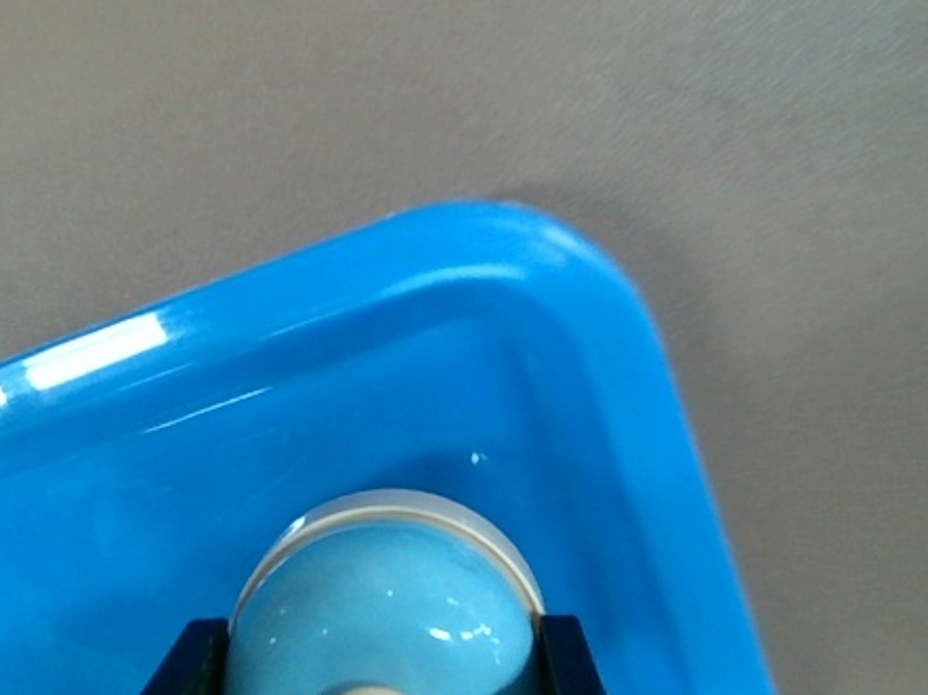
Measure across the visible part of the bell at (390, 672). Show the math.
True span: about 5.3 cm
Opposite edges: (225, 670), (538, 675)
Span in the image = sqrt((538 - 225)^2 + (675 - 670)^2) = 313 px
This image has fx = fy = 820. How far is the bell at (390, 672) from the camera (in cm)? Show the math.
Depth = focal length * true span / span in the image = 820 * 5.3 / 313 = 13.9 cm
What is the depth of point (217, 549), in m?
0.190
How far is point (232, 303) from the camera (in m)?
0.149
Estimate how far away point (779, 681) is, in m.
0.187
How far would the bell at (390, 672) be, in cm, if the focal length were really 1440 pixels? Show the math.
Depth = focal length * true span / span in the image = 1440 * 5.3 / 313 = 24.4 cm
